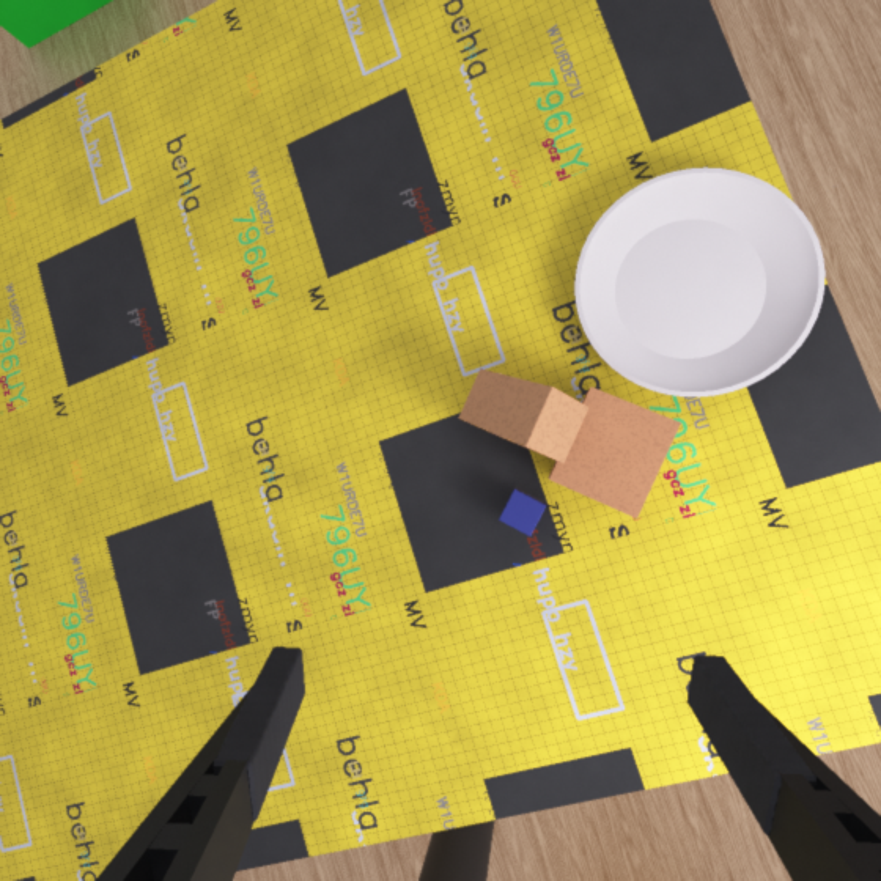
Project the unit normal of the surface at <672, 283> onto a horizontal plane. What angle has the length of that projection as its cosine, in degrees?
90°

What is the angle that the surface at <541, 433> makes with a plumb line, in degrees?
46°

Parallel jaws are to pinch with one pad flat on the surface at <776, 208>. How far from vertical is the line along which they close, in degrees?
33°

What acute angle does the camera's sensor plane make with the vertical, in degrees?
78°

